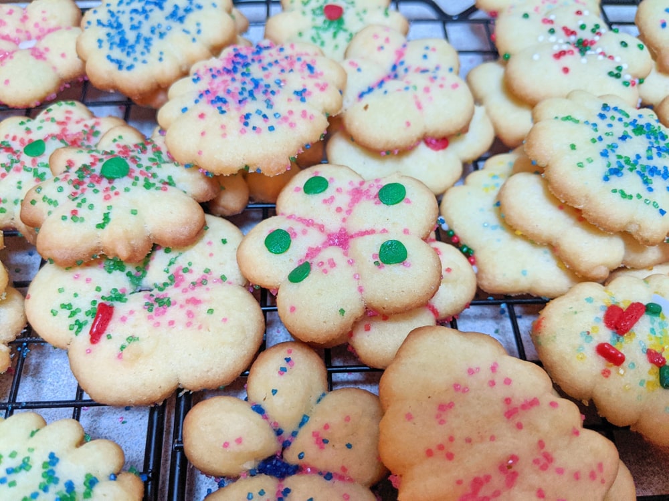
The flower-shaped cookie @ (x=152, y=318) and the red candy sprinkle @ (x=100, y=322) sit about 1 cm from each other.
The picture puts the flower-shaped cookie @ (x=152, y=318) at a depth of 15 cm.
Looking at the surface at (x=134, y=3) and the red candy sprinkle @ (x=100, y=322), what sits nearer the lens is the red candy sprinkle @ (x=100, y=322).
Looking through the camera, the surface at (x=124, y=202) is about 15 cm away.
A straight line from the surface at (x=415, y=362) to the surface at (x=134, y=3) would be 11 cm long.
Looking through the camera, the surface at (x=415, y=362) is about 14 cm away.
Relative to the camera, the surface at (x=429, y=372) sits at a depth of 14 cm.
